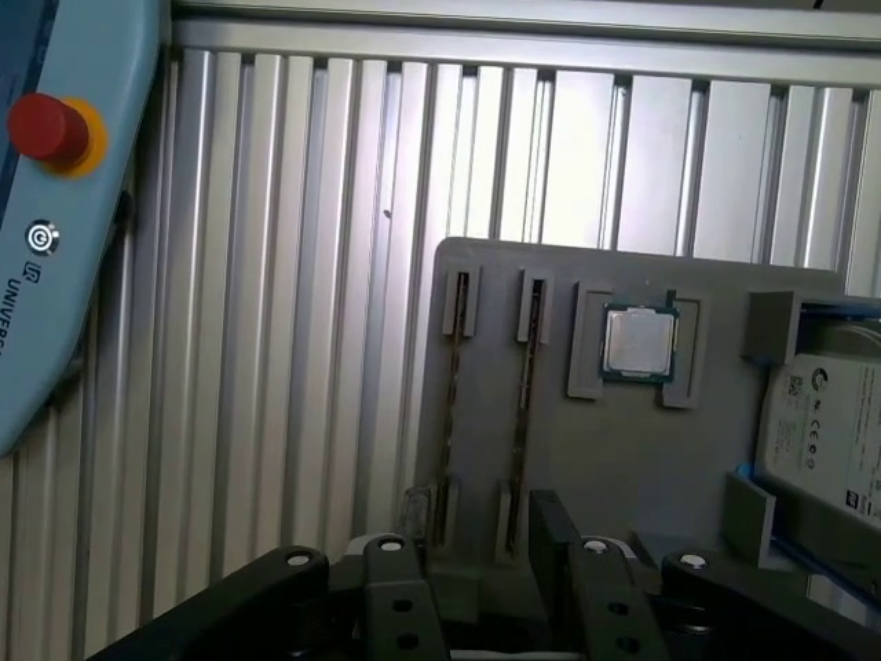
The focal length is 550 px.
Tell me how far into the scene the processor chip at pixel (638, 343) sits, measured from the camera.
26.5 cm

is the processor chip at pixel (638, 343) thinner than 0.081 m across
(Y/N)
Y

